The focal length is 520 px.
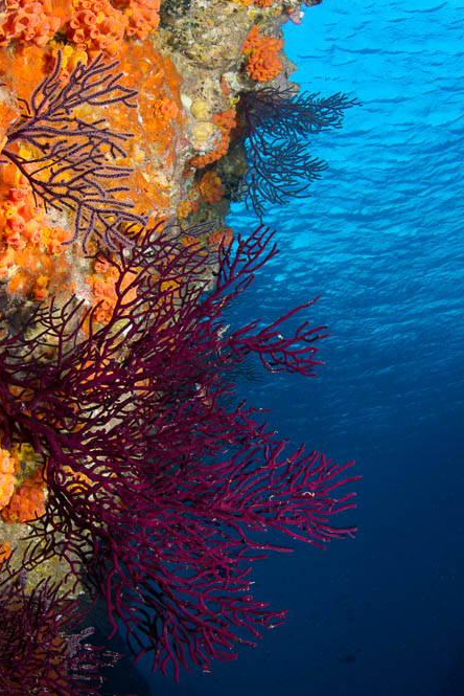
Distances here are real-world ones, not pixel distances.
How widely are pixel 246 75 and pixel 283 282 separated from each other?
21.1 m

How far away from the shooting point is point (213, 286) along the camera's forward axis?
11673mm

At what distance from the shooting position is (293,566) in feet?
198

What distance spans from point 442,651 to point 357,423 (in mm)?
18709

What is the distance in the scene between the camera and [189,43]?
20.7 feet

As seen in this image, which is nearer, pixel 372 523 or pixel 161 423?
pixel 161 423

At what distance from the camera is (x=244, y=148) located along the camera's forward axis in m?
9.92

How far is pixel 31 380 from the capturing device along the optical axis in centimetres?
408

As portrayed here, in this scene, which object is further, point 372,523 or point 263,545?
point 372,523

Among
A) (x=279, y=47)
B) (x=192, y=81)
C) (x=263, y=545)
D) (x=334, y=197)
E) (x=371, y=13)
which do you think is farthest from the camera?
(x=334, y=197)

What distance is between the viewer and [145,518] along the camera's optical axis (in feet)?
11.9

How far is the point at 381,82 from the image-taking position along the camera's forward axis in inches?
711

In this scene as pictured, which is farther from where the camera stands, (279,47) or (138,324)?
(279,47)

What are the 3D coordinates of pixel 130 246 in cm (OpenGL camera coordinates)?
(-87, 86, -444)

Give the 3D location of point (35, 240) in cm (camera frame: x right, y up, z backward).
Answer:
(-135, 74, -357)

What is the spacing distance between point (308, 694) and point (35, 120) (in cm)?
4372

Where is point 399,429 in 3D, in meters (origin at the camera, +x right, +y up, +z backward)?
(15.02, -7.33, -46.37)

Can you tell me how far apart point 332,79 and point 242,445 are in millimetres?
17401

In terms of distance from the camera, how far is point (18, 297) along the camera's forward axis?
13.0ft

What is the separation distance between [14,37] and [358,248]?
81.7 ft

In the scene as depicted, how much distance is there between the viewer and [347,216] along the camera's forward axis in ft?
79.6

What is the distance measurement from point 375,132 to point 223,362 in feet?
61.1

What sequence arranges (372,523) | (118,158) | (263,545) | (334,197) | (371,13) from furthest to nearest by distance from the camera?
1. (372,523)
2. (334,197)
3. (371,13)
4. (118,158)
5. (263,545)
